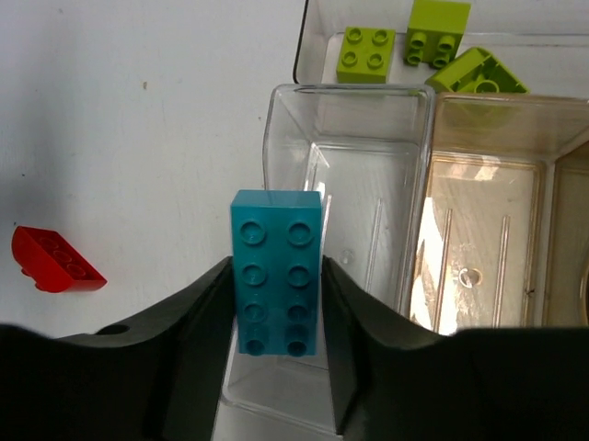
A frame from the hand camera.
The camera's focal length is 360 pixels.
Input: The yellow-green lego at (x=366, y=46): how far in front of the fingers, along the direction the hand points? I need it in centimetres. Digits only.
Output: 14.7
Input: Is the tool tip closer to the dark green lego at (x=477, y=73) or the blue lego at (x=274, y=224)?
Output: blue lego
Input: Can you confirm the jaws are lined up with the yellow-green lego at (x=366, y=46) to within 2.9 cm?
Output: No
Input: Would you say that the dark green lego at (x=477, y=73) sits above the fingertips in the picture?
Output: Yes
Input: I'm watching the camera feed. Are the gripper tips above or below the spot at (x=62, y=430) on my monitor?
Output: Above
